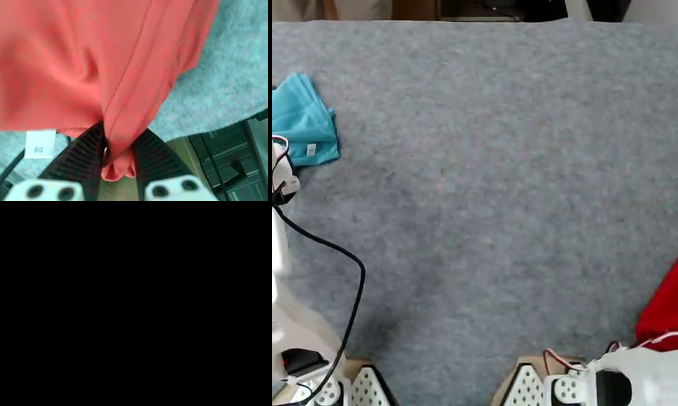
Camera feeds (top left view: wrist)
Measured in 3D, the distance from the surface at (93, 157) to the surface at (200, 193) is 4.9cm.
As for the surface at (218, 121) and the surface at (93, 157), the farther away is the surface at (218, 121).
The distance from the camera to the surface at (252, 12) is 10.0cm.
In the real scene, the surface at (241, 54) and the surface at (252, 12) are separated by 2.3cm, point to point.
